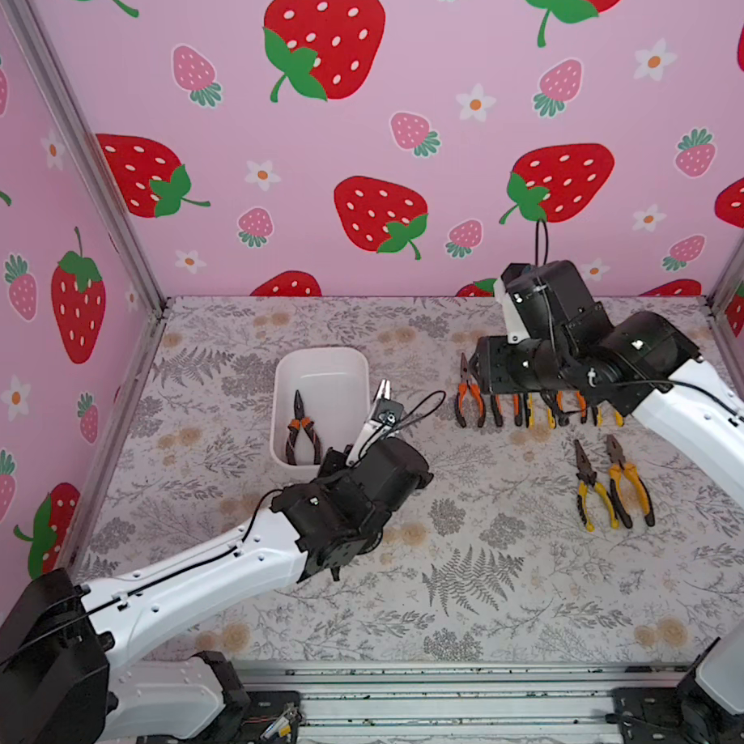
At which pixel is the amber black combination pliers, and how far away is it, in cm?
(619, 469), 97.3 cm
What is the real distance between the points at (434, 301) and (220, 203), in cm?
45.9
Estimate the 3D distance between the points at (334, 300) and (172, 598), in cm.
83.1
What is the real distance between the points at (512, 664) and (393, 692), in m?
0.167
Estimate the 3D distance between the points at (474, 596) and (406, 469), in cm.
35.3
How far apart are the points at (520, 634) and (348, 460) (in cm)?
36.5
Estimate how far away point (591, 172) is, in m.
1.049
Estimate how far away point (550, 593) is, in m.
0.863
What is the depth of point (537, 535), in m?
0.917
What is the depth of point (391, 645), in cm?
81.8
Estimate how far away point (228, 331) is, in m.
1.188
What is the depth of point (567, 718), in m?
0.769
